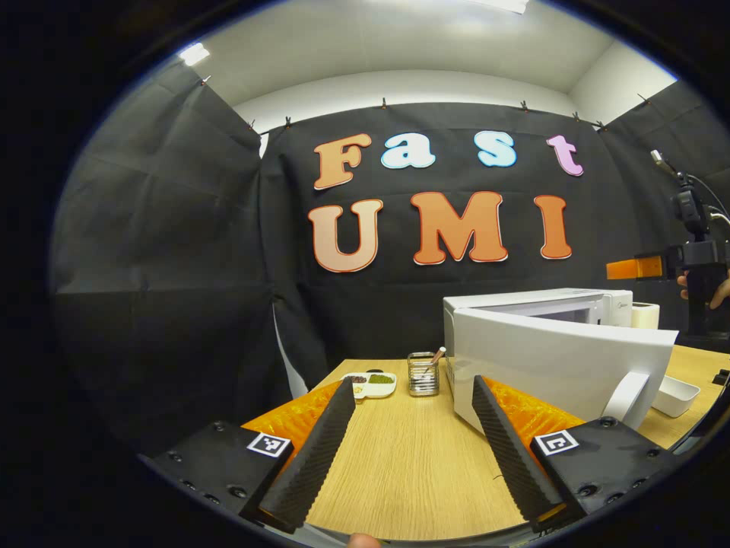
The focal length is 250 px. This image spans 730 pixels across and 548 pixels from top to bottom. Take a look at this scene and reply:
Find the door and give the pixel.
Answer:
(560, 365)

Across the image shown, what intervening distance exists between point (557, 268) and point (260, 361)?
1.316 m

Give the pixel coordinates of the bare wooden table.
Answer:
(408, 472)

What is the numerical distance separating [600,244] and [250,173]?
1680mm

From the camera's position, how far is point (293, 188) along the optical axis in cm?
105.5

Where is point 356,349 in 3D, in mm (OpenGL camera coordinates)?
(-46, -365, -996)

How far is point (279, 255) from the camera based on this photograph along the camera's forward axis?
3.408 ft

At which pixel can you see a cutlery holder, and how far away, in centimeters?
[423,373], 58.1 centimeters

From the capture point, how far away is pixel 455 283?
886mm

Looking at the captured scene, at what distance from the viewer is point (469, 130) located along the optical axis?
0.892 m

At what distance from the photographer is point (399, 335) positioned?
3.097 ft

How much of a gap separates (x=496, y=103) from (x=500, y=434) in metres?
1.545

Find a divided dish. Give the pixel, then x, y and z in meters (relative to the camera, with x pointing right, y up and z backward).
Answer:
(370, 384), at (0.005, -0.344, -0.606)

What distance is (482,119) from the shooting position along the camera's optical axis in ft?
2.876

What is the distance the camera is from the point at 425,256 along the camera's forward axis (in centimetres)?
90.8

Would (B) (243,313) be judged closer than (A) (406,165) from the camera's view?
Yes

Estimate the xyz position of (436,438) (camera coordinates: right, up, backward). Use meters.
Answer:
(0.116, -0.350, -0.344)

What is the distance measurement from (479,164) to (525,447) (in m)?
1.115

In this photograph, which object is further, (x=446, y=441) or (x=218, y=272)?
(x=218, y=272)

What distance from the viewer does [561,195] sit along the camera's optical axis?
2.534 feet

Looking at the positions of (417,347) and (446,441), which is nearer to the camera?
(446,441)
